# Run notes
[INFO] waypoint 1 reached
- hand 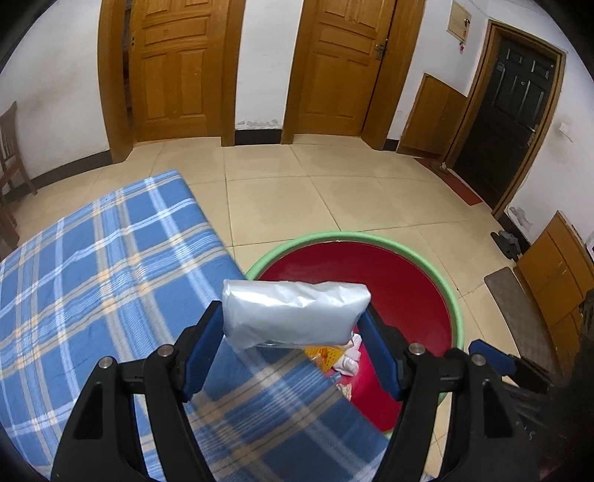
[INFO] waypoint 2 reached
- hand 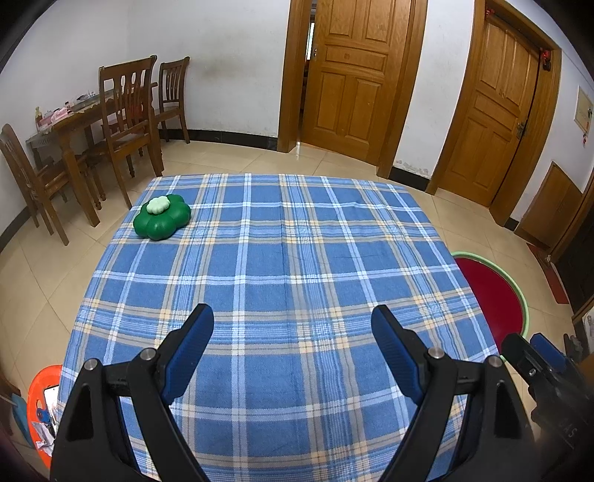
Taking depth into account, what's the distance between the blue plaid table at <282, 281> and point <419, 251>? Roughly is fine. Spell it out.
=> twenty-two centimetres
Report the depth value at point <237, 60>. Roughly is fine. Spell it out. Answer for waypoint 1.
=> one hundred six centimetres
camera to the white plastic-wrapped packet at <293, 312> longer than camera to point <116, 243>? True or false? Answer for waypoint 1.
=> false
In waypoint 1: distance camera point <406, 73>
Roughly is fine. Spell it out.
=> one hundred thirty-three centimetres
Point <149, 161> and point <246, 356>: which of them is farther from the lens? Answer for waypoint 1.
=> point <149, 161>
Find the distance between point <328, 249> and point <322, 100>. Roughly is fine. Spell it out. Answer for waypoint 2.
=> one hundred ninety-five centimetres
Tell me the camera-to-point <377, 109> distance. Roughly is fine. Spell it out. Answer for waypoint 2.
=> one hundred fifty-six centimetres
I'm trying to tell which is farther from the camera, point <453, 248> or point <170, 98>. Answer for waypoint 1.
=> point <170, 98>
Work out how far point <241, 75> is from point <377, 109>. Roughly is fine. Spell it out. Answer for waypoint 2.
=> one hundred seventeen centimetres
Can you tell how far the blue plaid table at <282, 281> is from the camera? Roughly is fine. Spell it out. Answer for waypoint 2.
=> twenty-seven centimetres
